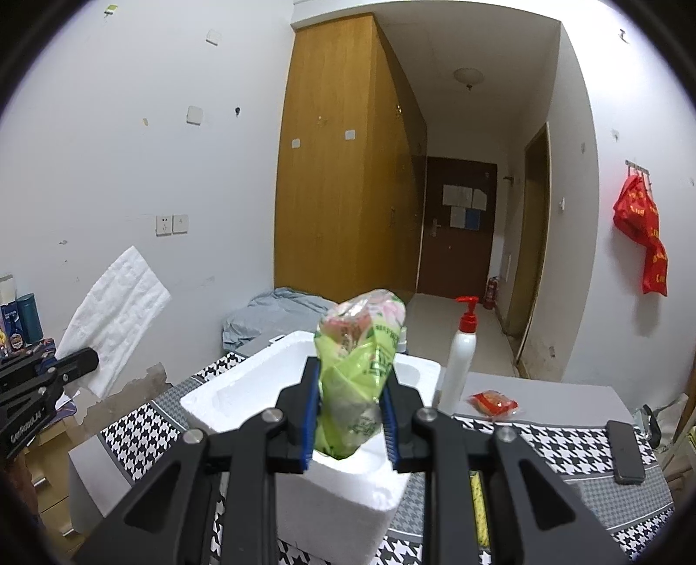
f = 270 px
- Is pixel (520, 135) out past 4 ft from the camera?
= yes
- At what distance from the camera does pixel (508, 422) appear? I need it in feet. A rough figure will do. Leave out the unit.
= 1
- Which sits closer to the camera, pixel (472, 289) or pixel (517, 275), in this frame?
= pixel (517, 275)
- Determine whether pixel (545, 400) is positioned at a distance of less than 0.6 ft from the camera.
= no
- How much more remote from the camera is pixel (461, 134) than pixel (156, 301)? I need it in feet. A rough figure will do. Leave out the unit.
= 10
